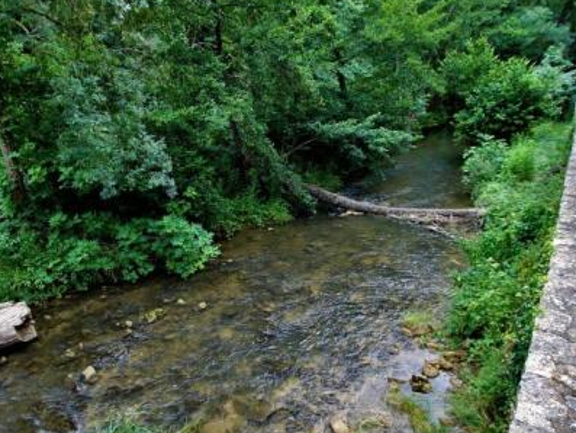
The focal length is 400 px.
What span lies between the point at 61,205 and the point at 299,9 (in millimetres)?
6278

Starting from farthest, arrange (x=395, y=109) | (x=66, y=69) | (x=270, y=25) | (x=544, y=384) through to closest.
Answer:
(x=395, y=109), (x=270, y=25), (x=66, y=69), (x=544, y=384)

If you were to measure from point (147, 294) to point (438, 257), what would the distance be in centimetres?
446

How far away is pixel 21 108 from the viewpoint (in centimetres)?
548

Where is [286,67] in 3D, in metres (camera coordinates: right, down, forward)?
(-0.09, -3.10, 8.62)

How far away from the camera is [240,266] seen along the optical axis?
6.57 m

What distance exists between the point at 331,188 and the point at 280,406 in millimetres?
8324

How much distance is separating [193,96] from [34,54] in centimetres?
280

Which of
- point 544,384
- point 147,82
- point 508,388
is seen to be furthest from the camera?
point 147,82

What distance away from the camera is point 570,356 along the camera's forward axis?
239 centimetres

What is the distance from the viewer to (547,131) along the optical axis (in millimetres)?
11183

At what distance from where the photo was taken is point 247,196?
9.04 metres

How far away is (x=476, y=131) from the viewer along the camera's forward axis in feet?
42.8

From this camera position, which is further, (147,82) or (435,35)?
(435,35)

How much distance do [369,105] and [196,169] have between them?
20.8 ft

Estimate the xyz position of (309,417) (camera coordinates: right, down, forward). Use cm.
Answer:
(16, 171, 345)

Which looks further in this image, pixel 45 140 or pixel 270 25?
pixel 270 25

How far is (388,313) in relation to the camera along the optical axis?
502 cm

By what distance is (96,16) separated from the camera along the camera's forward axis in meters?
5.17

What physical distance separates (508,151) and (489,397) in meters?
7.92

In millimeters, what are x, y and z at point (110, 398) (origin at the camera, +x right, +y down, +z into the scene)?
(-1703, 1753, 3600)

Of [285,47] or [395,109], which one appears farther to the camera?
[395,109]

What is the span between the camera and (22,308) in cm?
447
